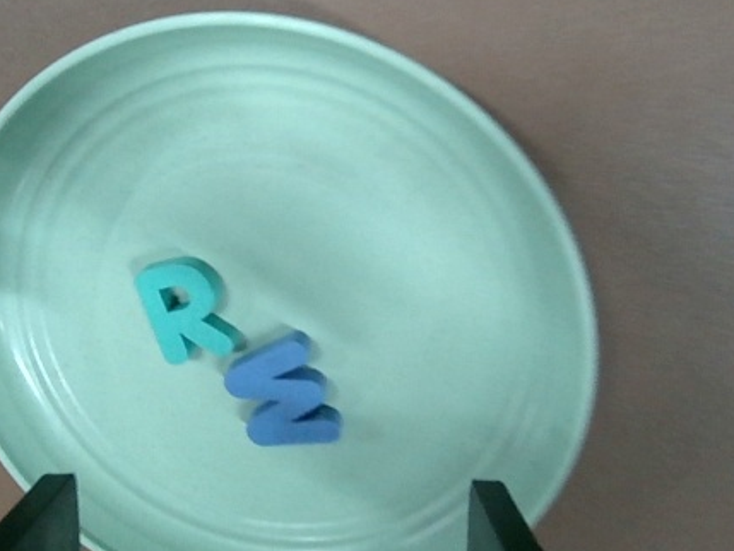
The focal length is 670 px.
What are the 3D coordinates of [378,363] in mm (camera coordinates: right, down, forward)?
(4, 28, 216)

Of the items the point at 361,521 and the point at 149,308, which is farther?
the point at 361,521

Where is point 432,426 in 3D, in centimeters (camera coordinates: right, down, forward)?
(2.1, 5.0, 22.1)

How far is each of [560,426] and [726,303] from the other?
0.062m

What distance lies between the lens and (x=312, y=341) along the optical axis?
216mm

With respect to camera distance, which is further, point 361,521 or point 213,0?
point 361,521

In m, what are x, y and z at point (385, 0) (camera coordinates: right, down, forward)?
(0.005, -0.075, 0.181)

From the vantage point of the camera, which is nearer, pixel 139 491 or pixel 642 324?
pixel 642 324

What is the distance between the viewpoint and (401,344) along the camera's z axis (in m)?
0.213

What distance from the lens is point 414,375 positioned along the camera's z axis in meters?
0.216

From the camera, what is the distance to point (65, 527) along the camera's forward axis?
140 mm

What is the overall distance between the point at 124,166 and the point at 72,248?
3.5cm

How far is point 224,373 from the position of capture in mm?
223

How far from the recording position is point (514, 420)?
20.8 centimetres

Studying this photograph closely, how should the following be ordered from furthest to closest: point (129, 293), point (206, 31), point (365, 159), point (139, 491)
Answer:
point (139, 491), point (129, 293), point (365, 159), point (206, 31)

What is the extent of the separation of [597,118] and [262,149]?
95mm

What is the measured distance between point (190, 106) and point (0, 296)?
9.2 centimetres

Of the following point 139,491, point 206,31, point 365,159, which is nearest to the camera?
point 206,31

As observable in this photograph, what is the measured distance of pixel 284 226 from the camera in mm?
203

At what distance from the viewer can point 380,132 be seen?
0.187m

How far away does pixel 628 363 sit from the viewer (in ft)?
0.698

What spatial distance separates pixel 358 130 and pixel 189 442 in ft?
0.418

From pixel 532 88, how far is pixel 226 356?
127 mm
